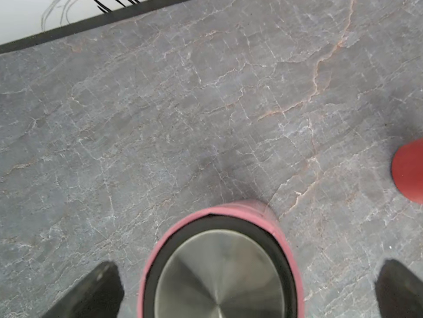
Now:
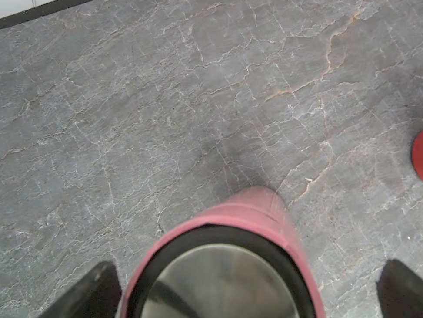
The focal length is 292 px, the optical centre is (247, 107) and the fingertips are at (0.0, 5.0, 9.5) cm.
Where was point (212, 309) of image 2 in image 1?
[213, 280]
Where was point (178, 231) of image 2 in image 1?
[187, 220]
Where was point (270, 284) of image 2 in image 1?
[260, 261]
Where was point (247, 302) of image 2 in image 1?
[242, 275]
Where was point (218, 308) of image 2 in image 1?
[219, 280]
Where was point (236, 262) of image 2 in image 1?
[233, 244]
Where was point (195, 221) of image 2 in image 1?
[200, 213]
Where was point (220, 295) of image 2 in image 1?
[220, 270]
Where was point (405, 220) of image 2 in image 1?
[387, 230]
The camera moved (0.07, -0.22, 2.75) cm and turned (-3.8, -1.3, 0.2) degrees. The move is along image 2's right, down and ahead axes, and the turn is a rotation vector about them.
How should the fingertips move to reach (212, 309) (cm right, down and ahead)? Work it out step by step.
In image 1: (213, 280)
Lens distortion: small
With the camera's turn undone = (213, 280) rotated by (3.8, 1.3, -0.2) degrees = (221, 255)
Parallax in y = 255 - 309 = -54 px
Pixels from centre = 255 - 107 = 148 px
Depth = (focal length * move down - pixels from centre * move ahead) / parallax = (292 * (-0.22) - 148 * 2.75) / (-54) = (-64.24 - 407) / (-54) = -471.24 / (-54) = 8.7 cm
Right of the camera ~ -1.1 cm
Down from the camera ~ 5.6 cm
From the fingertips = (right, down, depth) - fingertips = (-1.1, 5.6, 8.7) - (0.0, 5.0, 9.5) = (-1.1, 0.6, -0.8) cm
Would the fingertips close on that exact spot? yes
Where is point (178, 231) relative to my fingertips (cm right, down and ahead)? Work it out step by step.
In image 1: (187, 220)
Lens distortion: small
With the camera's turn undone = (187, 220) rotated by (3.8, 1.3, -0.2) degrees = (196, 198)
Parallax in y = 198 - 231 = -33 px
Pixels from centre = 198 - 107 = 91 px
Depth = (focal length * move down - pixels from centre * move ahead) / parallax = (292 * (-0.22) - 91 * 2.75) / (-33) = (-64.24 - 250.25) / (-33) = -314.49 / (-33) = 9.5 cm
Right of the camera ~ -2.3 cm
Down from the camera ~ 3.8 cm
From the fingertips = (right, down, depth) - fingertips = (-2.3, 3.8, 9.5) - (0.0, 5.0, 9.5) = (-2.3, -1.2, 0.0) cm
Would the fingertips close on that exact spot? maybe
